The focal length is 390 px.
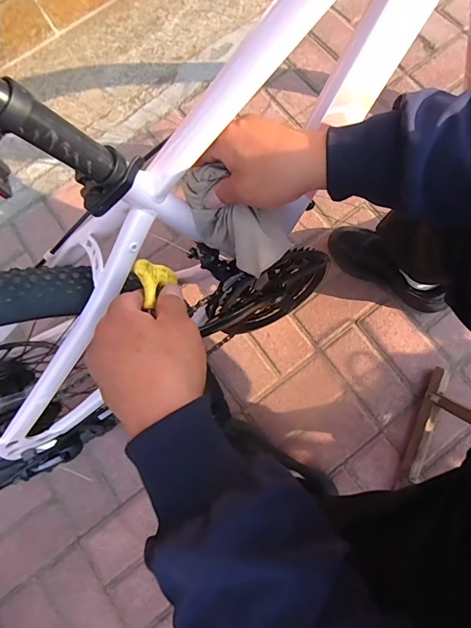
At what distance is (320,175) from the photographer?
323 millimetres

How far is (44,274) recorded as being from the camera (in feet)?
1.31

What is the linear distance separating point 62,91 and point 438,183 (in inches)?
41.32

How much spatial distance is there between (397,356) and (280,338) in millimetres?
247

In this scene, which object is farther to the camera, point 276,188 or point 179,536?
point 276,188

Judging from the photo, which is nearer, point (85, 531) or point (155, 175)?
point (155, 175)

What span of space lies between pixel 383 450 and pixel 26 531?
712 millimetres

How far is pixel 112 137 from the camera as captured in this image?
959 millimetres

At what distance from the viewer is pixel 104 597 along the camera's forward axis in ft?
2.56

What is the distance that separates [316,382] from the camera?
31.66 inches

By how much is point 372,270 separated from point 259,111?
49.1cm

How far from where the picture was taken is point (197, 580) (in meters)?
0.23

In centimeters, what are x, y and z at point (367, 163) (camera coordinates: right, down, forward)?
(11.0, -12.4, 30.5)

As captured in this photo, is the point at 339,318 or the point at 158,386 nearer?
the point at 158,386

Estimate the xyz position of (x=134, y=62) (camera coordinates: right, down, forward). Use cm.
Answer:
(-26.4, -66.7, 101.0)

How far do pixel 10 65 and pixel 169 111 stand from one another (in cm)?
42.3

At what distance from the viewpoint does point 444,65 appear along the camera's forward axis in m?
0.89

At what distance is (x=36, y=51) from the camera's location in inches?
40.07

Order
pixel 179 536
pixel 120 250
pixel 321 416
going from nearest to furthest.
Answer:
pixel 179 536 → pixel 120 250 → pixel 321 416

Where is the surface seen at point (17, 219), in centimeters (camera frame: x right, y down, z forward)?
(-51.6, -22.8, 95.6)

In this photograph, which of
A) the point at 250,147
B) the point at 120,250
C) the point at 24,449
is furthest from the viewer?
the point at 24,449

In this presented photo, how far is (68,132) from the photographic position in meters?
0.28

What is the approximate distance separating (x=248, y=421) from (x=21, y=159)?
0.84m
